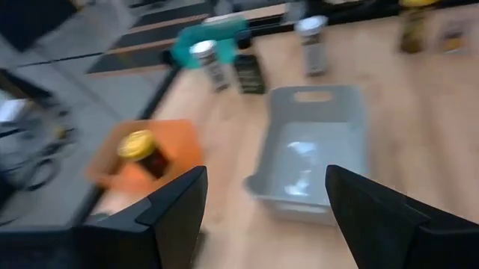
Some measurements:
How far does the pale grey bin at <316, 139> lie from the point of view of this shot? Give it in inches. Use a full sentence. The pale grey bin at <316, 139> is at a depth of 15.9 inches.
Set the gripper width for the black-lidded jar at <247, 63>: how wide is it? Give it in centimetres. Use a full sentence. A grasp on the black-lidded jar at <247, 63> requires a jaw opening of about 4.8 centimetres.
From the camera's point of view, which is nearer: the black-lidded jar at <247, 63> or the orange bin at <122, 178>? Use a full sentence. Between the black-lidded jar at <247, 63> and the orange bin at <122, 178>, the one more in the foreground is the orange bin.
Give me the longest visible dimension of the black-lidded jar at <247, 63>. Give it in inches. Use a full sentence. In real life, the black-lidded jar at <247, 63> is about 5.0 inches long.
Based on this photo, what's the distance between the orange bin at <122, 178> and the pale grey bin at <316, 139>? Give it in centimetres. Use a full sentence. The direct distance between the orange bin at <122, 178> and the pale grey bin at <316, 139> works out to 32.1 centimetres.
